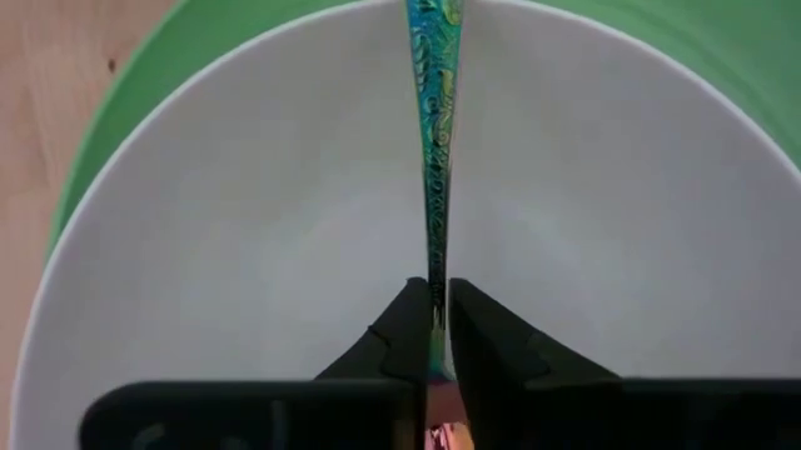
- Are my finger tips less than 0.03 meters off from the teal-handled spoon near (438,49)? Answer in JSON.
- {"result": false}
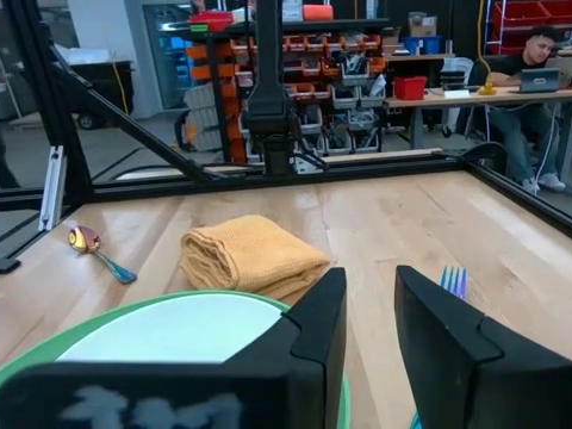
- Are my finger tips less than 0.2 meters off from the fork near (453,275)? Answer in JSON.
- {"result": false}
